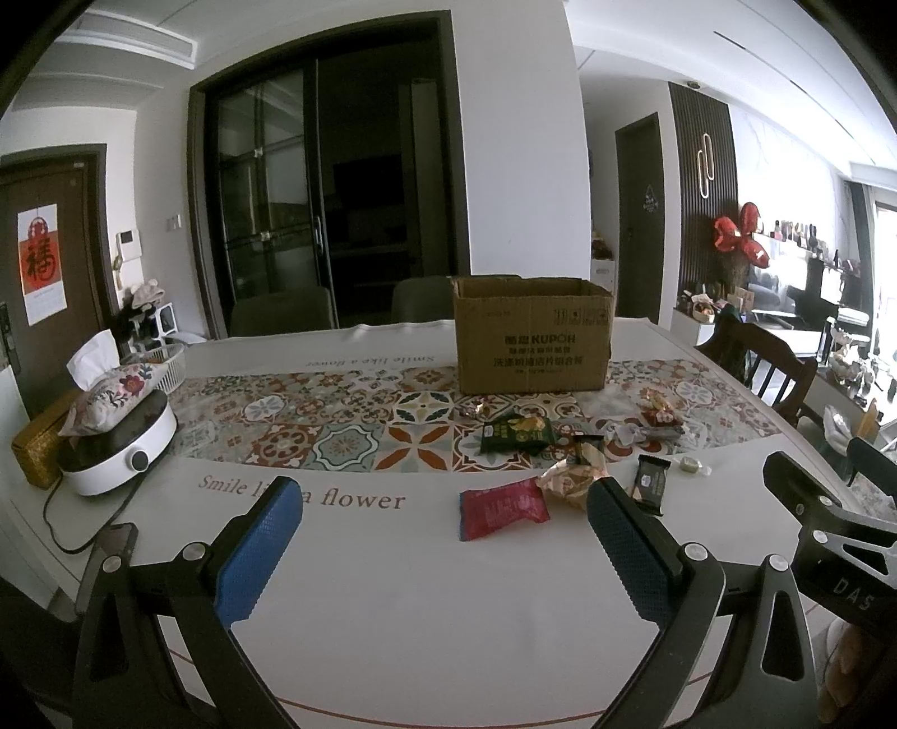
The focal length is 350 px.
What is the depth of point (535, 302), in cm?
44.2
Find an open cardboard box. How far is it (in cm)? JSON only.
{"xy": [531, 336], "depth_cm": 46.5}
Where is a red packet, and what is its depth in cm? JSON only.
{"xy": [501, 507], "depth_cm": 28.5}
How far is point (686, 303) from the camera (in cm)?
210.1
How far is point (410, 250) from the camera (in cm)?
170.5
